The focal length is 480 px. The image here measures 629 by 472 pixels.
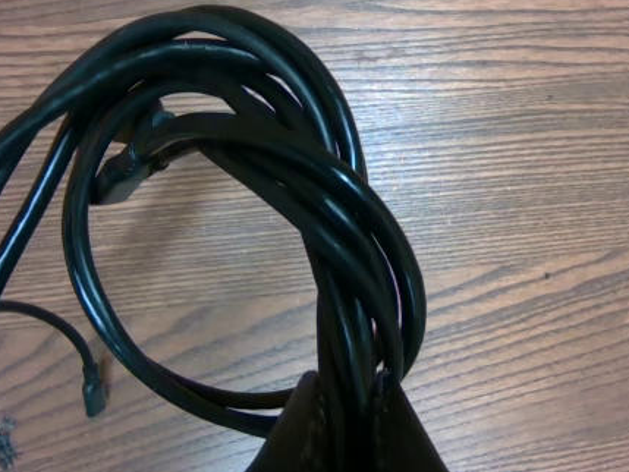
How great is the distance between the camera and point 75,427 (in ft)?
0.917

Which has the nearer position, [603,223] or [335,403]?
[335,403]

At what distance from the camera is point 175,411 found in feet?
0.918

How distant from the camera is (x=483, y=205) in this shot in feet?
0.916

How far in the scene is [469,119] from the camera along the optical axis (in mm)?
277

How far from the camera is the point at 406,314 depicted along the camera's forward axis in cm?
9.3

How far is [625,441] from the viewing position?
0.287 meters

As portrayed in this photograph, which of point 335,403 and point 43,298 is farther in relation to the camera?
point 43,298

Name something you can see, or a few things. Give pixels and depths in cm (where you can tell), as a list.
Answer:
- plug (123, 172)
- cables (384, 260)
- worktop (622, 186): 28.1 cm

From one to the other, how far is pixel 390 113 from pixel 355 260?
0.211m

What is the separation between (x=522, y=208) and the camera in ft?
0.918

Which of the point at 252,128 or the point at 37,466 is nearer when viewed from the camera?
the point at 252,128

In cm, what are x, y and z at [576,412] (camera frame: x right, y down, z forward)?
(16.5, 11.1, 28.5)

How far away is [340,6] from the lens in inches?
10.76

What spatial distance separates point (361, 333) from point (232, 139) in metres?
0.041

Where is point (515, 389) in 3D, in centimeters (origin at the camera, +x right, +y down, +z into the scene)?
(12.4, 9.5, 28.4)

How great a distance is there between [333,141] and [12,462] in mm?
289

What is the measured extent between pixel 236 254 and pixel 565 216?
20.0 centimetres
